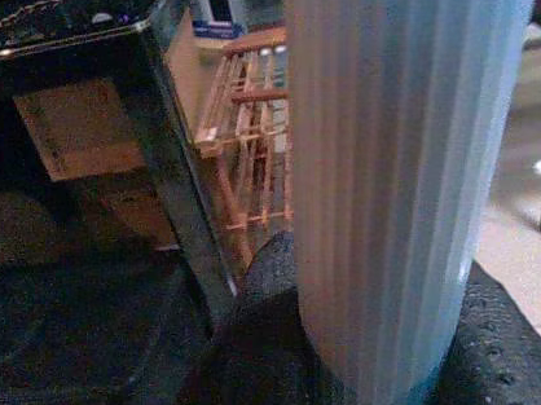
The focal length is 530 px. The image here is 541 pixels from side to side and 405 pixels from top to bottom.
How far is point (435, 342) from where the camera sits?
6.2 centimetres

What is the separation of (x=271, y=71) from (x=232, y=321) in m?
1.178

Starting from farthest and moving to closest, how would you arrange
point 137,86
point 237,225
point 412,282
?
point 237,225 → point 137,86 → point 412,282

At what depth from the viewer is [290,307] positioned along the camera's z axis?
0.071 metres

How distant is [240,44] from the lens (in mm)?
1360

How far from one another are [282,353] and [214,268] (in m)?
1.024

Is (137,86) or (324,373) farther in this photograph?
(137,86)

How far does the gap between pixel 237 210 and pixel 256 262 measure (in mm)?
965

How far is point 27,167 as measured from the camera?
1.054 metres

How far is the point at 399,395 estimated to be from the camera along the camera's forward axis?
0.219 feet

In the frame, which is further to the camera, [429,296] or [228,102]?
[228,102]

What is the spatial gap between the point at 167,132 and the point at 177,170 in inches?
2.88

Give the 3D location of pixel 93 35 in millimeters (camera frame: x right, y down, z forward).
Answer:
(-267, -254, 838)

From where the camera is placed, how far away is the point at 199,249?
1051mm

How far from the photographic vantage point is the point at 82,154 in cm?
103.9

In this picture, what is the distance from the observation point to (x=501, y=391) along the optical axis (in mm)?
58

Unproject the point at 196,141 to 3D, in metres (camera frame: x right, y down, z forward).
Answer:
(-0.134, -0.110, 0.984)
